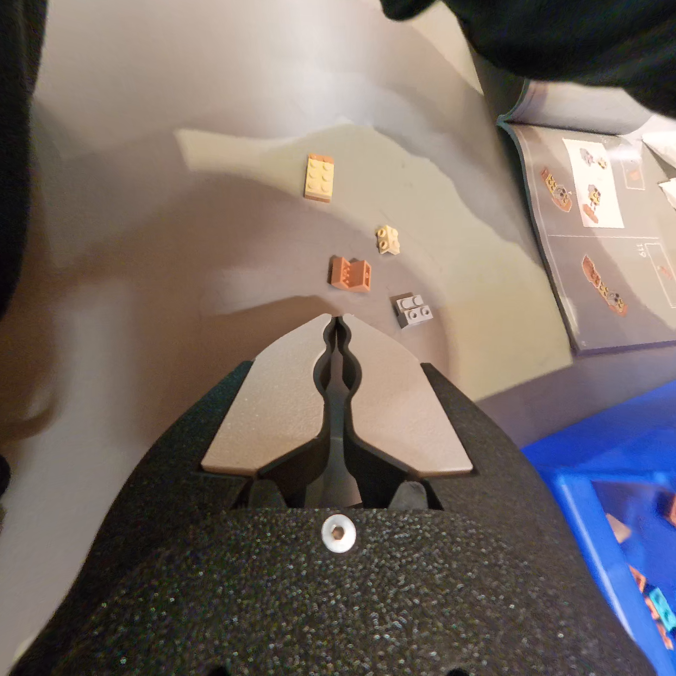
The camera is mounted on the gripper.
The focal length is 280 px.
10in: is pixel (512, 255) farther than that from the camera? No.
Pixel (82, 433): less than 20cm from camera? Yes.
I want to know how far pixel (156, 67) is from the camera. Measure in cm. Its depth is about 17.4cm.
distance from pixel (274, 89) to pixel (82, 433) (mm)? Looks like 228mm.
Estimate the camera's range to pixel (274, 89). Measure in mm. I'd say 190mm.
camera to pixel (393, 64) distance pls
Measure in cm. Approximately 22.3cm.
